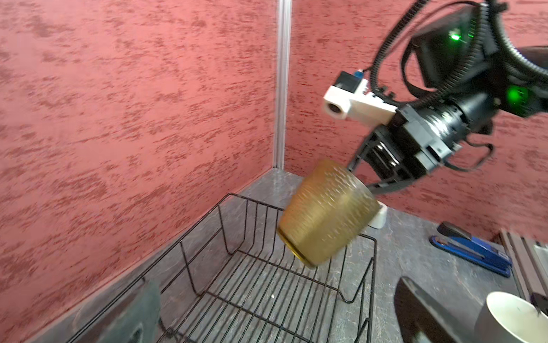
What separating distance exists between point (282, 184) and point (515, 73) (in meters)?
0.675

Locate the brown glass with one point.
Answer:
[325, 220]

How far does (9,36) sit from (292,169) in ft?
2.716

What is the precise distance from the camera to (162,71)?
0.479m

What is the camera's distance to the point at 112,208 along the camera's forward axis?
0.477 meters

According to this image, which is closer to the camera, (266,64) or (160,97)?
(160,97)

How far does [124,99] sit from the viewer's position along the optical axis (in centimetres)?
43.3

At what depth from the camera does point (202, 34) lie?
0.532 meters

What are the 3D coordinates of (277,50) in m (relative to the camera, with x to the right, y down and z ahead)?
(0.015, -0.397, 0.808)

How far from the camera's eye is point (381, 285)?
0.514m

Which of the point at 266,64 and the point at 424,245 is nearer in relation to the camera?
the point at 424,245

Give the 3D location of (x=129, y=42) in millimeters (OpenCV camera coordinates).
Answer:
(-256, -215, 411)

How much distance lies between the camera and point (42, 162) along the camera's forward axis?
0.364m

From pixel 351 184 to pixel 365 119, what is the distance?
0.121 metres

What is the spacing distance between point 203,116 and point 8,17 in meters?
0.356

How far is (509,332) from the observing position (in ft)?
1.108

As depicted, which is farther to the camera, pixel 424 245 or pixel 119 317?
pixel 424 245

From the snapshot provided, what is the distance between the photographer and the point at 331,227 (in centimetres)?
20.1
